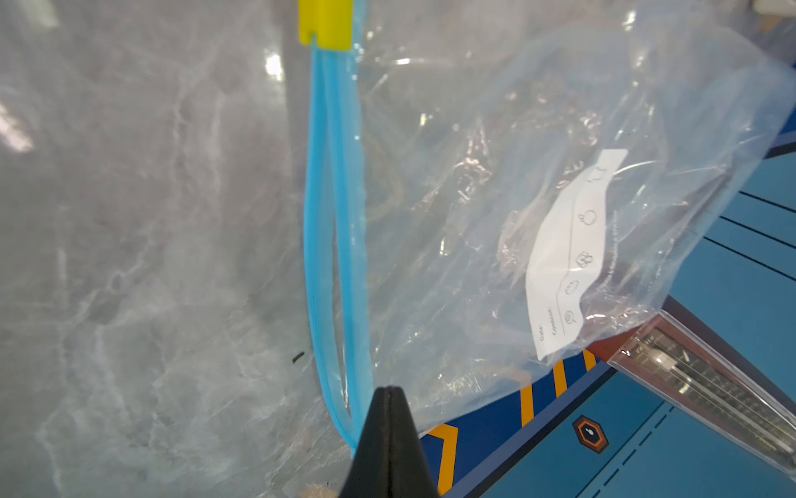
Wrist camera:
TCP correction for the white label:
4.2 inches right, 0.0 inches up
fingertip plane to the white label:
3.3 inches
